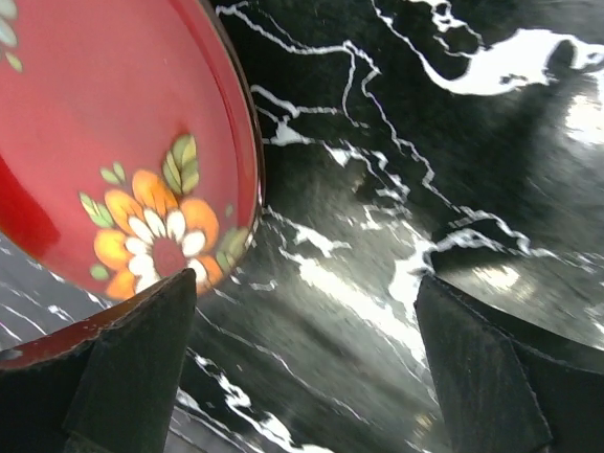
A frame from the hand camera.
What's the depth of the spot at [600, 304] in this frame? Give it in millimetres. Tell me briefly.
I'd estimate 135 millimetres.

Length of the straight line joining the spot at [59, 403] and the spot at [313, 212]? Give it in millimetres. Tell me briefly.
My estimate is 103 millimetres.

how far past the spot at [59, 403] is the spot at [313, 212], depth-wise
Give it in millimetres. Tell me briefly.
84 millimetres.

How far back from the lens is the spot at [94, 268]? Give it in millimetres. Tell me briefly.
193 millimetres.

